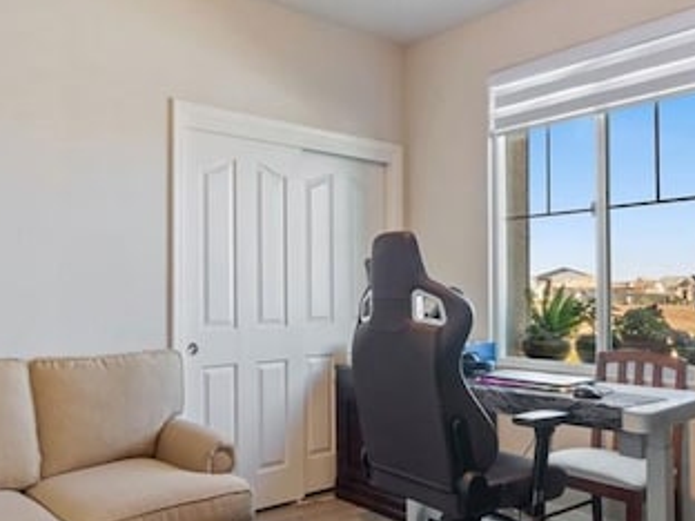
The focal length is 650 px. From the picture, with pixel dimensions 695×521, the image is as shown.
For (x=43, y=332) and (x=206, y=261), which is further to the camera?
(x=206, y=261)

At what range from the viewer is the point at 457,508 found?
198 centimetres

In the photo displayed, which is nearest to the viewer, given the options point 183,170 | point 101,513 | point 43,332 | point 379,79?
point 101,513

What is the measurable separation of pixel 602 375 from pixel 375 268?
57.1 inches

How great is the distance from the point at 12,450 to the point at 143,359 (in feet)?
2.17

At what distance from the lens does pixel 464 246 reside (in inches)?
153

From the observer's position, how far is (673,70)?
3115 mm

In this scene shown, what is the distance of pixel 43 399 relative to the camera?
7.89 ft

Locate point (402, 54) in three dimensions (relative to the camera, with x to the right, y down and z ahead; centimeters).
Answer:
(33, -130, 430)

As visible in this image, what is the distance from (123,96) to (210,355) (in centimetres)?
131

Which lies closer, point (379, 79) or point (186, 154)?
point (186, 154)

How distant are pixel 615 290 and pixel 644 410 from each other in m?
1.33

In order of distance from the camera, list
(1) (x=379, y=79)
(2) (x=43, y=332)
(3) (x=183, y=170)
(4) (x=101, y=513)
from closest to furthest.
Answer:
(4) (x=101, y=513) < (2) (x=43, y=332) < (3) (x=183, y=170) < (1) (x=379, y=79)

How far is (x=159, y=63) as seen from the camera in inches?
123

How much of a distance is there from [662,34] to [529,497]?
2.21 metres

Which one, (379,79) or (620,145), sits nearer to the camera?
(620,145)

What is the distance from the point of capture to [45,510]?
193 centimetres

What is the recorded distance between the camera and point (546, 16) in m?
3.58

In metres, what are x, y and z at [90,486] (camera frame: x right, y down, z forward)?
(-0.89, 0.78, 2.10)

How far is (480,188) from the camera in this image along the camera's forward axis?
383cm

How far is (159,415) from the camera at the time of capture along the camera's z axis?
264 cm

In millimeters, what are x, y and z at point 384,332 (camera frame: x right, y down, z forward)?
(112, 239, 2107)

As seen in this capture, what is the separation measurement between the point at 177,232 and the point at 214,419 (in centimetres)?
97
